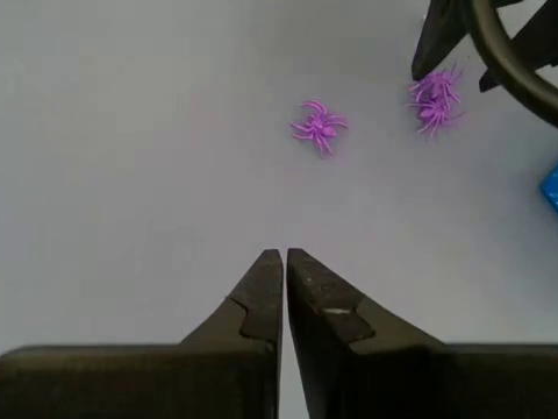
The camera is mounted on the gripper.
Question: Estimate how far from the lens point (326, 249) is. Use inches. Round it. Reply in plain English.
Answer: The depth at point (326, 249) is 9 inches.

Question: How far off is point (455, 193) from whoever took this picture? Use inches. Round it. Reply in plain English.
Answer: From the viewpoint of this photo, point (455, 193) is 10 inches away.

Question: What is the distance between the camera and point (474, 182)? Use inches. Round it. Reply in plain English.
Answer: Looking through the camera, point (474, 182) is about 10 inches away.

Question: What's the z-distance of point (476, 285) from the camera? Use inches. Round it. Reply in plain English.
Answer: The camera is separated from point (476, 285) by 10 inches.

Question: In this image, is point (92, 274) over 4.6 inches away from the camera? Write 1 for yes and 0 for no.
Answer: 1

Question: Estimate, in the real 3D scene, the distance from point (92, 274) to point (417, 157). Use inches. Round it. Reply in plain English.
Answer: Point (417, 157) lies at a distance from point (92, 274) of about 8 inches.

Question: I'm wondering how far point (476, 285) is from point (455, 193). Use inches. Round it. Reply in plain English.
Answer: Taking depth into account, point (455, 193) and point (476, 285) are 2 inches apart.

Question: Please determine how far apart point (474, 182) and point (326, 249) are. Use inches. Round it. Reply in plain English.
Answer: The real-world distance between point (474, 182) and point (326, 249) is approximately 4 inches.

